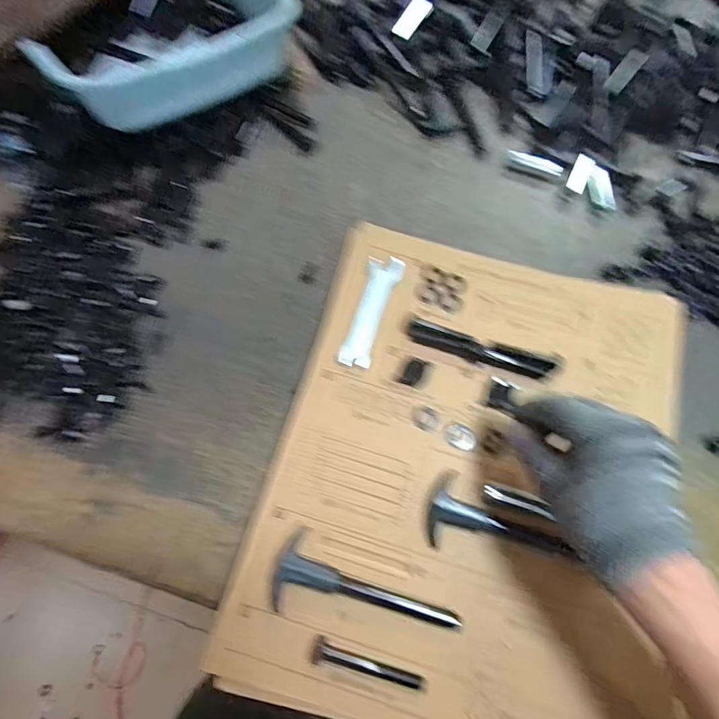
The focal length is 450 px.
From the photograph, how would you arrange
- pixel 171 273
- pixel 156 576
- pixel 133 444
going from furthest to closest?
pixel 171 273 → pixel 133 444 → pixel 156 576

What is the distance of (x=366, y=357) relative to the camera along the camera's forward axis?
384mm

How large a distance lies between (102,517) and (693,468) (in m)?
0.483

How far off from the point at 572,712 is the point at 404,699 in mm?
111

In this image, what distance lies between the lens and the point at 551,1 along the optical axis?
1.720 ft

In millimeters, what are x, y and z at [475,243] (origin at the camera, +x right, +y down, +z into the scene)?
(119, -119, 458)

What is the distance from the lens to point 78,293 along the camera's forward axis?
40.4 cm

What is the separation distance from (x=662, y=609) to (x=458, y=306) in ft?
0.845

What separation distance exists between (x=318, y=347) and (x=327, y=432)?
74 millimetres

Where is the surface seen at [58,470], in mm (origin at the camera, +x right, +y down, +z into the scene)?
(-240, 88, 355)

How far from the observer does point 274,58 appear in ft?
1.471

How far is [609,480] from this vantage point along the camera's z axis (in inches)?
9.82

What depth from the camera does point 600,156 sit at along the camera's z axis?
0.486m

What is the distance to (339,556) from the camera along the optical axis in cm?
32.8

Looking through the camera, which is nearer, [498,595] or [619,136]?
[498,595]

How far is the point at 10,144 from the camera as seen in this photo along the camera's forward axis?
45.0cm

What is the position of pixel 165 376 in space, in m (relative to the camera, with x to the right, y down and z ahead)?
(-0.171, 0.015, 0.394)

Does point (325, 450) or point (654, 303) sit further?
point (654, 303)

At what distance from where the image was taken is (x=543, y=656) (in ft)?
1.007

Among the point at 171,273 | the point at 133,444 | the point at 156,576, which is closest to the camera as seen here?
the point at 156,576

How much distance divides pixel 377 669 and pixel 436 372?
0.221 m

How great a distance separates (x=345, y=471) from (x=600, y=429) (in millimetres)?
183

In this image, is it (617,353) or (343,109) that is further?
(343,109)
